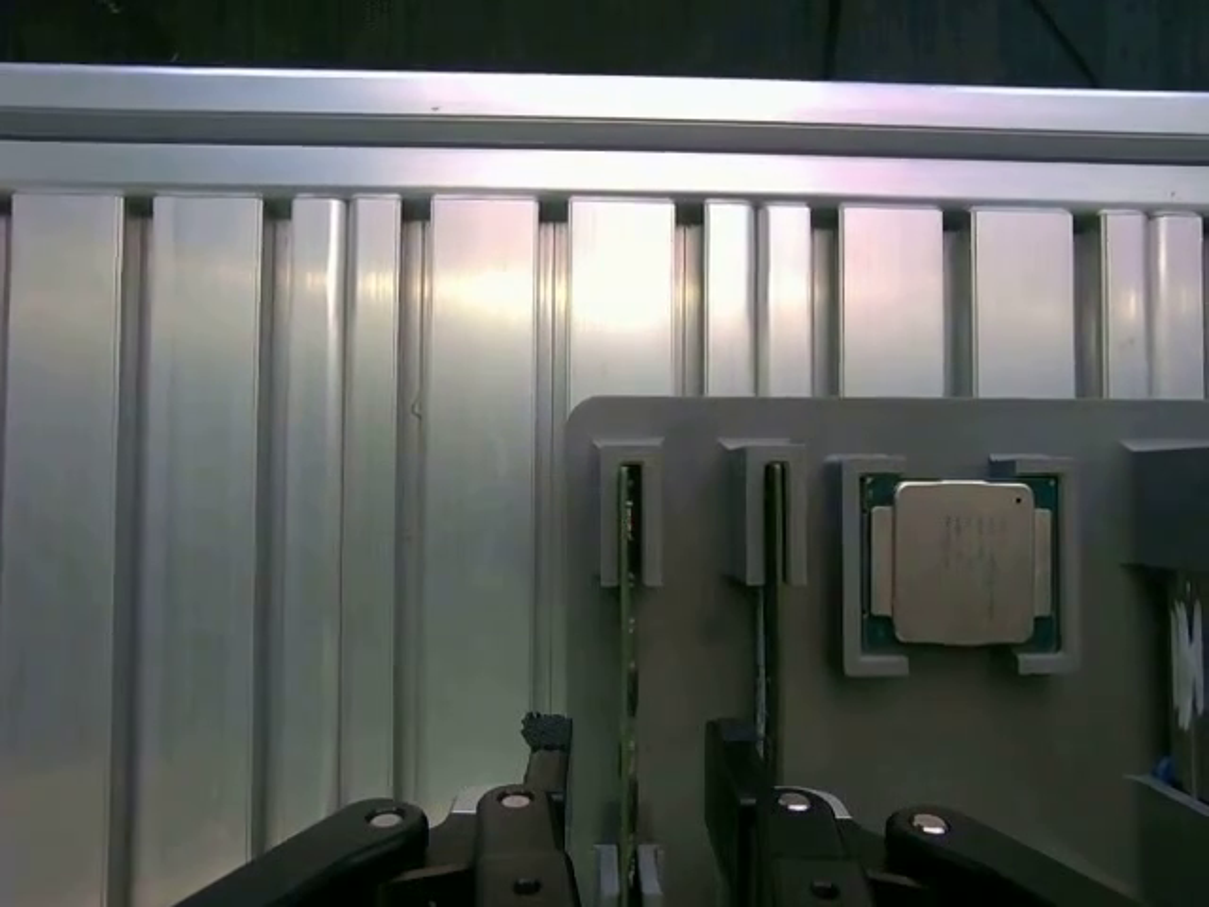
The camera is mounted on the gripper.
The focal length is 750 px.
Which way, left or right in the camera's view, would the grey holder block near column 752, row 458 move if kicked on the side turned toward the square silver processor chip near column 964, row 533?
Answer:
left
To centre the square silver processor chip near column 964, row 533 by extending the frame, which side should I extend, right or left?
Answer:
right
